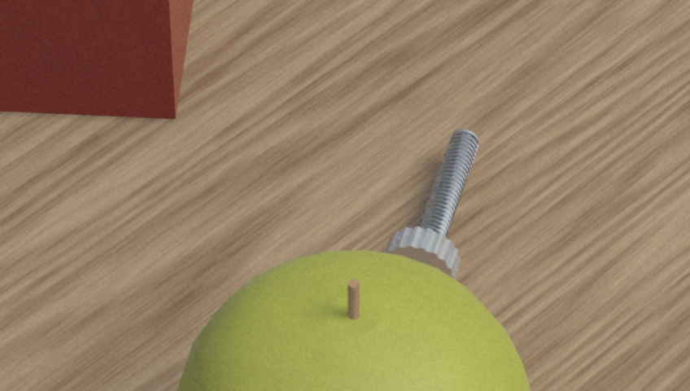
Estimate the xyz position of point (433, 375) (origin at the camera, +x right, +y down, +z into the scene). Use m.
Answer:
(0.019, 0.039, 0.628)

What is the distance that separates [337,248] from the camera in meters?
0.752

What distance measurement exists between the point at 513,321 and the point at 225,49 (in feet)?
0.414

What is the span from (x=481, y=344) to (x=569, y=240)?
0.395 ft

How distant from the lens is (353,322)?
0.632 meters

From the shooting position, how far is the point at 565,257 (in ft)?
2.461

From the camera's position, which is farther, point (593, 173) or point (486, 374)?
point (593, 173)

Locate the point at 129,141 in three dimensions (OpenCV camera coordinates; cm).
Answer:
(-5.8, -1.4, 78.0)

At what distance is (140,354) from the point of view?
726mm

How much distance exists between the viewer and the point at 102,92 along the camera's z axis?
2.559 feet

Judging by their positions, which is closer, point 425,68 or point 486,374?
point 486,374

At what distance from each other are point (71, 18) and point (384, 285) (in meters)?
0.159

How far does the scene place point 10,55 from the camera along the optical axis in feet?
2.535

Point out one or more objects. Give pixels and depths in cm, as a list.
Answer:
- bolt (440, 209): 74.3 cm

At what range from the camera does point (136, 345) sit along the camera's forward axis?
0.729 m

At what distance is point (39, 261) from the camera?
0.749 metres

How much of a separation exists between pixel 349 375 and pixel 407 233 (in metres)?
0.112

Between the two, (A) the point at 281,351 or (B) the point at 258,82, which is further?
(B) the point at 258,82
